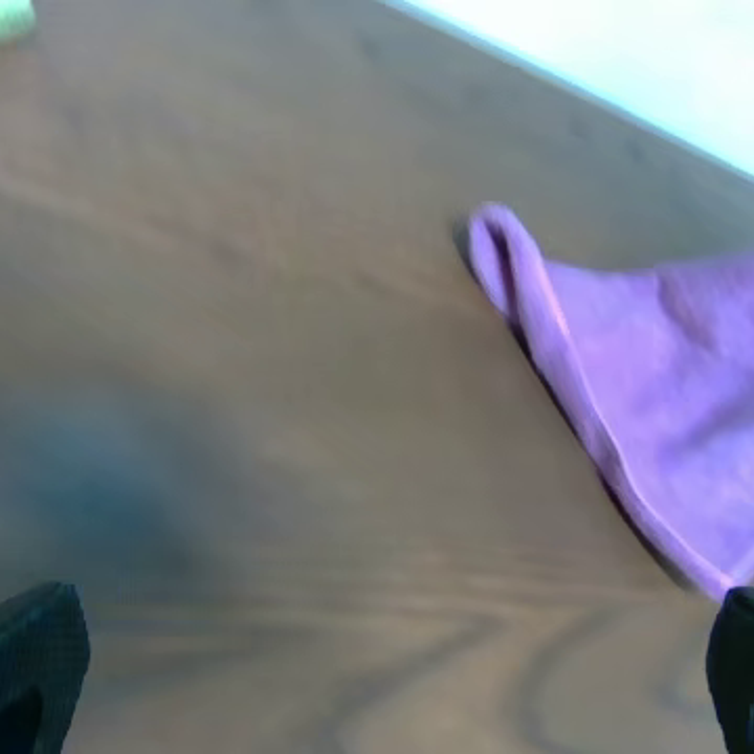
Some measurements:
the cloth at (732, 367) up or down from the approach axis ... down
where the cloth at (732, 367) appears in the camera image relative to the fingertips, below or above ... above
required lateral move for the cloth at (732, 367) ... right
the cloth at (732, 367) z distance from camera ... 427mm
